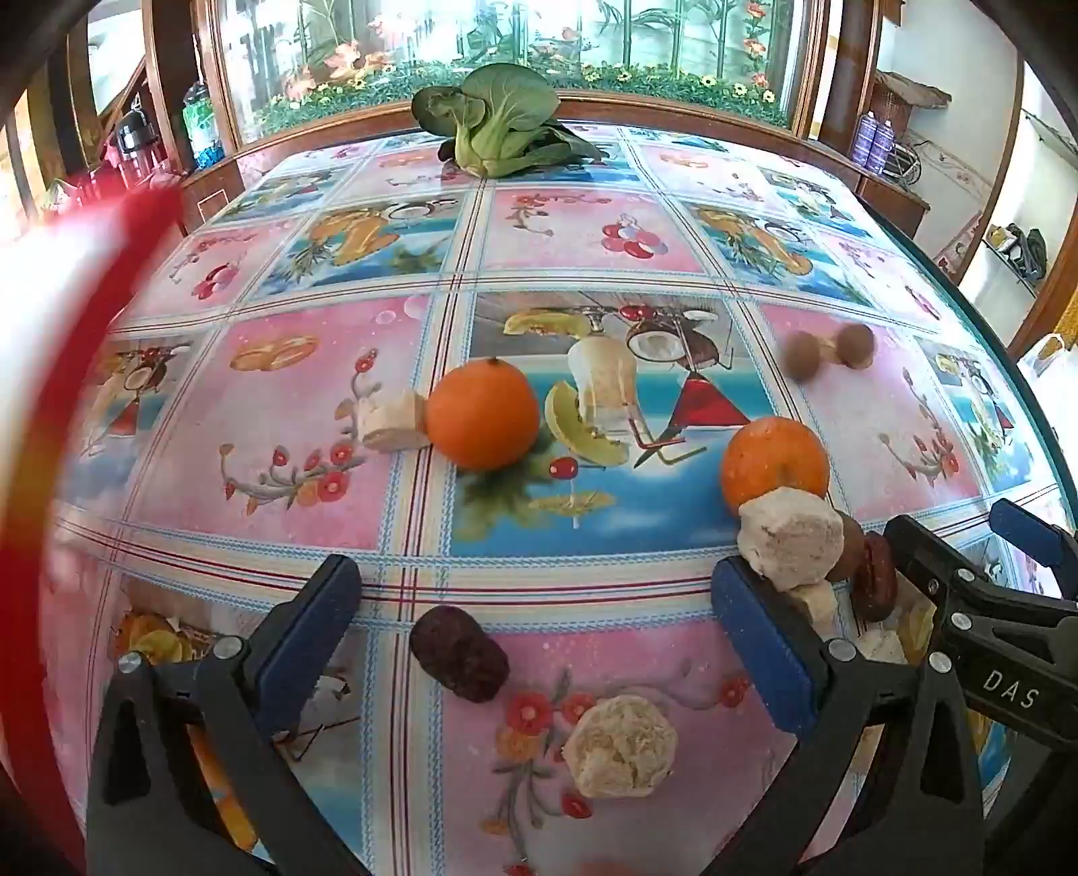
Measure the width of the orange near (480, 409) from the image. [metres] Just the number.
0.032
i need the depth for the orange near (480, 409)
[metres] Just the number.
0.109
